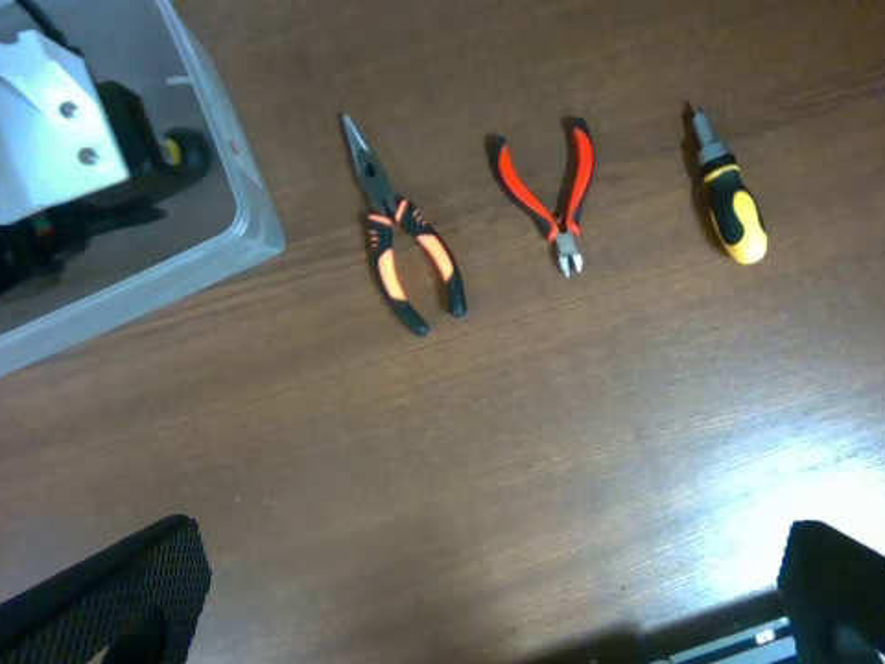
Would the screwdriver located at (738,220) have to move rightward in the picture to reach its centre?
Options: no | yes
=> no
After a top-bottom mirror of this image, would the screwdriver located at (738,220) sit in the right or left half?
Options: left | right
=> right
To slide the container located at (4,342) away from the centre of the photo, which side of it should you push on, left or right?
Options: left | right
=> right
